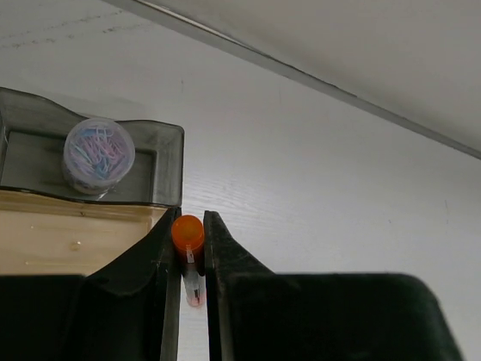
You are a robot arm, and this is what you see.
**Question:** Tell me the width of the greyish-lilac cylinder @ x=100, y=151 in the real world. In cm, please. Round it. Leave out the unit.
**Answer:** 7

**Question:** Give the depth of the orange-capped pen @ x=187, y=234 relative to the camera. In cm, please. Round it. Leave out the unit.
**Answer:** 11

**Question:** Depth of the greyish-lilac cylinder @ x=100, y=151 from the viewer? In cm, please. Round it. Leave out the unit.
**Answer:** 30

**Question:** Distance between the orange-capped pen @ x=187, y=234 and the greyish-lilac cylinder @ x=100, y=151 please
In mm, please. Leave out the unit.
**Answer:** 211

